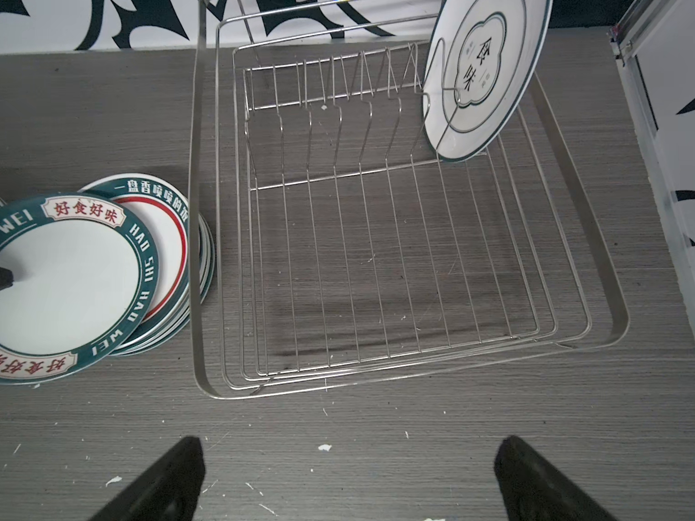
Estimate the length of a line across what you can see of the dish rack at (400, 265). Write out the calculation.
Physical span: about 42.4 cm
Edges: (404, 43), (410, 377)
Span in pixels = sqrt((410 - 404)^2 + (377 - 43)^2) = 334 px
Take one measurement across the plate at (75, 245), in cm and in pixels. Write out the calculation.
Physical span: about 17.4 cm
Edges: (46, 196), (46, 380)
Span in pixels = 380 - 196 = 184 px
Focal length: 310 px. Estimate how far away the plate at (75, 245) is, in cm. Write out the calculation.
Distance from the camera = focal length * physical span / span in pixels = 310 * 17.4 / 184 = 29.3 cm
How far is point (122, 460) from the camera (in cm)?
30.9
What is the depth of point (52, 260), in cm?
30.9
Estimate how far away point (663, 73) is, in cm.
41.8
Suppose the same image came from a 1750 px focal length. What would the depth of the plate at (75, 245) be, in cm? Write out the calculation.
Distance from the camera = focal length * physical span / span in pixels = 1750 * 17.4 / 184 = 165.5 cm
